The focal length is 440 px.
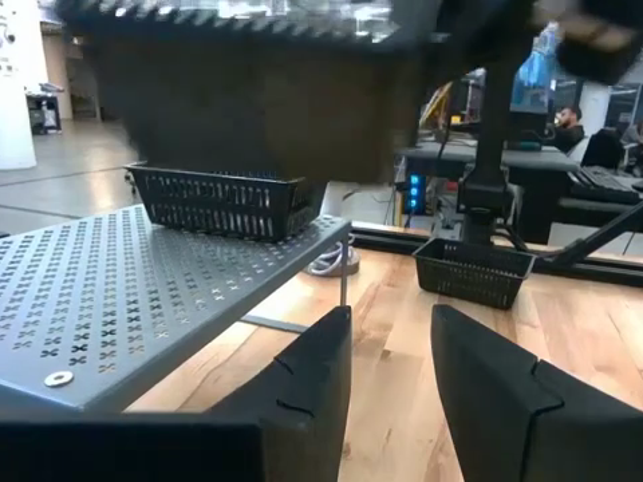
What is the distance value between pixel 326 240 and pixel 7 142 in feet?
16.274

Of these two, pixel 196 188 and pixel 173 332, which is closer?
pixel 173 332

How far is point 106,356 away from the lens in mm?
201

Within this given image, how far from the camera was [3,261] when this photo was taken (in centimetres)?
30.4

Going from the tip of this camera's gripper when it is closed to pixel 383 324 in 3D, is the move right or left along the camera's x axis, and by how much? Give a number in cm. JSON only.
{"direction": "right", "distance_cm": 5.8}

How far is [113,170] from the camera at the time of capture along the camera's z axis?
15.027 ft

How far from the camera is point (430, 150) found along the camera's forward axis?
1.127 metres

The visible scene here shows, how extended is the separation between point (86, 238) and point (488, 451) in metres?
0.359

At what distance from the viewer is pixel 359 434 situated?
0.345 metres

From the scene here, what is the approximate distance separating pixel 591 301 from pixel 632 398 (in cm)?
22.8

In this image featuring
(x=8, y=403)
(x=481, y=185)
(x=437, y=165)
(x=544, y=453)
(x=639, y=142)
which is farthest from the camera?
(x=639, y=142)

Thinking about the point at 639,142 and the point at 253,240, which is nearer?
the point at 253,240

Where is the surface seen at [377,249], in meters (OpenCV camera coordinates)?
(0.103, 0.016, 0.790)

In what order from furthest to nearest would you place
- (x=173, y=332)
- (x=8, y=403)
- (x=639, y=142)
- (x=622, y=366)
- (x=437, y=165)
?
(x=639, y=142) > (x=437, y=165) > (x=622, y=366) > (x=173, y=332) > (x=8, y=403)

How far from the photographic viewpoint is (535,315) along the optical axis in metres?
0.543

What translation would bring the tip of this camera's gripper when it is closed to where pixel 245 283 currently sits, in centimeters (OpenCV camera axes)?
(-6.8, 0.7, 18.1)

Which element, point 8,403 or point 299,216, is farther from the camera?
point 299,216

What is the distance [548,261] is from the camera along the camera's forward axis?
68.6 cm

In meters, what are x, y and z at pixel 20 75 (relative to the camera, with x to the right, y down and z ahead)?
(-2.801, -1.548, 4.263)

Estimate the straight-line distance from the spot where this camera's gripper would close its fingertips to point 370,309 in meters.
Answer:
0.457

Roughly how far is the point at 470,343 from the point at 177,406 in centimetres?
36.1

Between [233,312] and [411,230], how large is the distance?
0.624 metres

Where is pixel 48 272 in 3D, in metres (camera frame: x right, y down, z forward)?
(-0.175, 0.020, 0.292)

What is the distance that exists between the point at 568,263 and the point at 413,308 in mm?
309

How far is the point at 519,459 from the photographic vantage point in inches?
2.43

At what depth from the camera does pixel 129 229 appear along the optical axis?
0.387 metres

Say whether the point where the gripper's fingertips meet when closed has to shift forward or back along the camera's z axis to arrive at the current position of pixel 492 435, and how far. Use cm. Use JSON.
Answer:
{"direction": "back", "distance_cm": 3.8}
